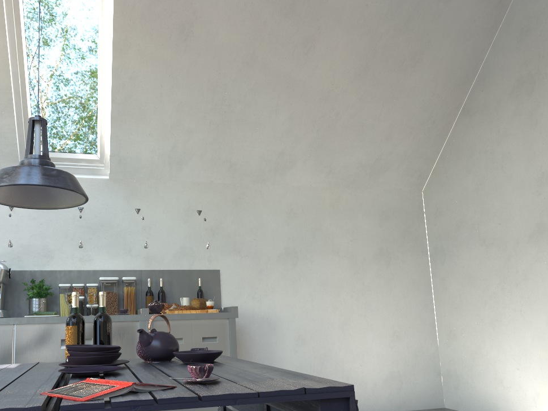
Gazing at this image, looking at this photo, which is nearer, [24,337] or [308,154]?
[24,337]

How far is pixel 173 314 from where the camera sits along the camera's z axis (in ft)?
13.1

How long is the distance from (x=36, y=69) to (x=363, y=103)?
2989 mm

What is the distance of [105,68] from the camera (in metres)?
4.20

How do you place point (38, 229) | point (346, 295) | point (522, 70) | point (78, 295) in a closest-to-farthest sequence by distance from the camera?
1. point (78, 295)
2. point (38, 229)
3. point (522, 70)
4. point (346, 295)

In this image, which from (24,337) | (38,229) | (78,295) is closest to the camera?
(78,295)

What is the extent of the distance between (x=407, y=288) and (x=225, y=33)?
10.6 ft

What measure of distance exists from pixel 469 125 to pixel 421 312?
199 centimetres

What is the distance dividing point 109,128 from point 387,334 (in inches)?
137

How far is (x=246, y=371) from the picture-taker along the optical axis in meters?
1.73

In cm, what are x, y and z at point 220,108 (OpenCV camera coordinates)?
(-48, -88, 457)

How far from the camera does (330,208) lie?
5389 millimetres

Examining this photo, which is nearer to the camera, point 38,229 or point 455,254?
point 38,229

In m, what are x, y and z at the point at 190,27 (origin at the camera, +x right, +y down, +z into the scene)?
(-0.67, -1.44, 4.10)

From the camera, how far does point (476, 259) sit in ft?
16.5

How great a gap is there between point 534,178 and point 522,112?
605mm

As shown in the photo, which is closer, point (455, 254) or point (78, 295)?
point (78, 295)

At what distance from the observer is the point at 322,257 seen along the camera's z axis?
522 centimetres

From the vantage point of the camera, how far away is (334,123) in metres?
5.01

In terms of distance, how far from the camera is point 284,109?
188 inches

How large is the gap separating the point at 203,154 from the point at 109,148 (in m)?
0.89

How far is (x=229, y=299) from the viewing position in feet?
15.6

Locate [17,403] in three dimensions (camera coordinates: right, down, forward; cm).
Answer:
(-62, 48, 110)
